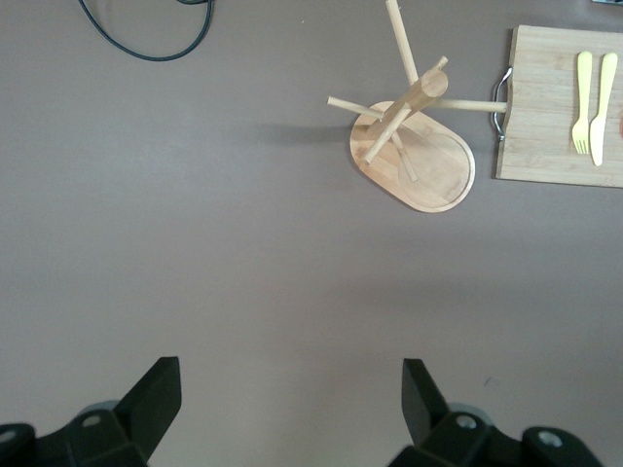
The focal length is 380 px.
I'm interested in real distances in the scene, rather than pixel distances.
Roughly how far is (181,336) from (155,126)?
35.2 cm

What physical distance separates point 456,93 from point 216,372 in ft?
2.034

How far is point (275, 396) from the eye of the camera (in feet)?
2.182

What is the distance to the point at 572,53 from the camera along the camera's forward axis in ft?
1.949

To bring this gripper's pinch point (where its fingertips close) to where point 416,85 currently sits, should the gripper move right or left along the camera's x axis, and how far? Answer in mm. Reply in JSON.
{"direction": "right", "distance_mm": 103}

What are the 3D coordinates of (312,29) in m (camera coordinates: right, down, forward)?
(-0.003, -0.330, 0.595)

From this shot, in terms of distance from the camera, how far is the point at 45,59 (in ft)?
1.930

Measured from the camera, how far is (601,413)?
0.687m

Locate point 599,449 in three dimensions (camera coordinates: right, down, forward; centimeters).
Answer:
(52.6, 39.3, 69.5)

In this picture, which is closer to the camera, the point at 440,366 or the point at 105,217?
the point at 105,217

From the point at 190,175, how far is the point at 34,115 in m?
0.262

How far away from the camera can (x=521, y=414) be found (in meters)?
0.683

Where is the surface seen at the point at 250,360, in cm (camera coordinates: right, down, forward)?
(-11.1, 21.4, 65.6)

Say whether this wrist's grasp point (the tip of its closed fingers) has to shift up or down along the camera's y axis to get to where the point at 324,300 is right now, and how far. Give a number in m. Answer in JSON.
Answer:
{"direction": "down", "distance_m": 0.045}

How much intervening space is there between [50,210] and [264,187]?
354 mm

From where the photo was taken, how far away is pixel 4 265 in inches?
24.52

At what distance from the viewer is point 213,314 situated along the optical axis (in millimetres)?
644

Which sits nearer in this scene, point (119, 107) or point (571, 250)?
point (119, 107)

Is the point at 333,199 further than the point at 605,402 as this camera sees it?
No

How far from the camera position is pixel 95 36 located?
1.925ft

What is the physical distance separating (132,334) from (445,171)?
1.949 feet

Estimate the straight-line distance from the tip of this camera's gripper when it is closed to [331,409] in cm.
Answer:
56.4

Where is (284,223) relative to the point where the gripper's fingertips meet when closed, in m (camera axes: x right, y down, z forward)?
(-0.039, -0.086, 0.466)

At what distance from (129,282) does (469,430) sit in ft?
2.096

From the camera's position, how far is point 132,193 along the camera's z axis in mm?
616
